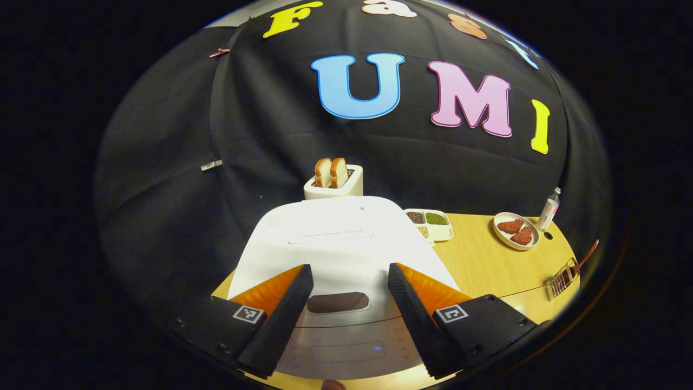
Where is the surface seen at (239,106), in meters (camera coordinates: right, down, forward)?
(-0.478, -0.459, 0.553)

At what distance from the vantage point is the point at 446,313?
61mm

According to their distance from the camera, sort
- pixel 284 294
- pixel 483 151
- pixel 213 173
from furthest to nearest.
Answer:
1. pixel 213 173
2. pixel 483 151
3. pixel 284 294

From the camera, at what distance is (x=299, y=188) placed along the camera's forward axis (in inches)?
29.46

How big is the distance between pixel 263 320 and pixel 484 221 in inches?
26.31

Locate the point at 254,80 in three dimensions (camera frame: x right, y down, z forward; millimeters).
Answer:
(-388, -560, 486)

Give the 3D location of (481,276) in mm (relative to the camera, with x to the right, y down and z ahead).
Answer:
(311, 206, 272)

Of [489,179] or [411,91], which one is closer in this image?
[411,91]

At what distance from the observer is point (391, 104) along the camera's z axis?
19.23 inches

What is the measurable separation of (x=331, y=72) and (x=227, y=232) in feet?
2.988

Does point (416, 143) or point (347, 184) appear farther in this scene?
point (416, 143)

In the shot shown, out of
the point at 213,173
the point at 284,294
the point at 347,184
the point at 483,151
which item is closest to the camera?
the point at 284,294

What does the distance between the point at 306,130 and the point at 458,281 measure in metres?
0.711

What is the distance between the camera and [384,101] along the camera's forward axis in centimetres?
48.7

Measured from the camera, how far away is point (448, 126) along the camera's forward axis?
476 millimetres

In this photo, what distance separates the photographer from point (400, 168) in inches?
23.60

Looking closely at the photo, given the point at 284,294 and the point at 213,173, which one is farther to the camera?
the point at 213,173

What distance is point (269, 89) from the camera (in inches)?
20.17

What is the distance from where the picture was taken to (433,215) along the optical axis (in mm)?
524

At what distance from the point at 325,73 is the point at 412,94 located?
1.035 feet

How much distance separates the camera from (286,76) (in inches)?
18.94

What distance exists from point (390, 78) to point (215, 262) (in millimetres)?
1145

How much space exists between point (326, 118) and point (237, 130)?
0.415 m
